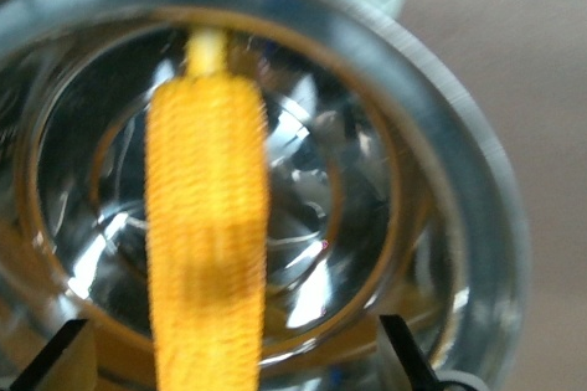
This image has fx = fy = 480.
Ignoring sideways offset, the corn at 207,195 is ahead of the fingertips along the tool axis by 29mm.
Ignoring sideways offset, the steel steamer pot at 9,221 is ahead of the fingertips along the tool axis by 77mm.
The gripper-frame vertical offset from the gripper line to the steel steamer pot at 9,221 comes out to 15mm up.
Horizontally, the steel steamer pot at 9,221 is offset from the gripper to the left.
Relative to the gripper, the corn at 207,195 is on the left.
